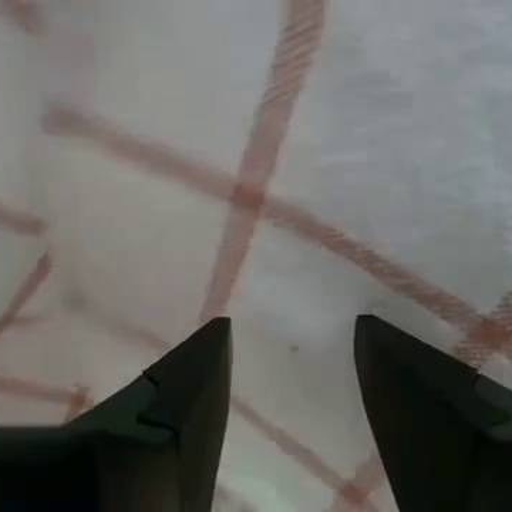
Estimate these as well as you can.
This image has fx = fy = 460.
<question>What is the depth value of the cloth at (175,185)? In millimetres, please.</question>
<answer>139</answer>
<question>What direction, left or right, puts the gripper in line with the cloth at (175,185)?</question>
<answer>left</answer>
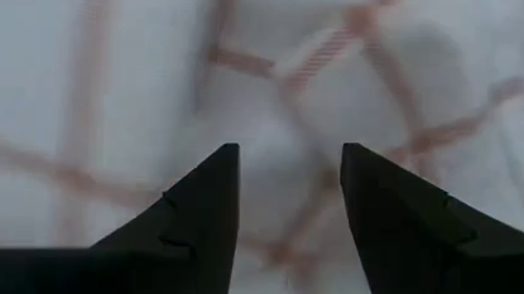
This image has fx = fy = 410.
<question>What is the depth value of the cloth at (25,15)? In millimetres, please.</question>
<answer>133</answer>
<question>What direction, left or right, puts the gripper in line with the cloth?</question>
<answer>left</answer>
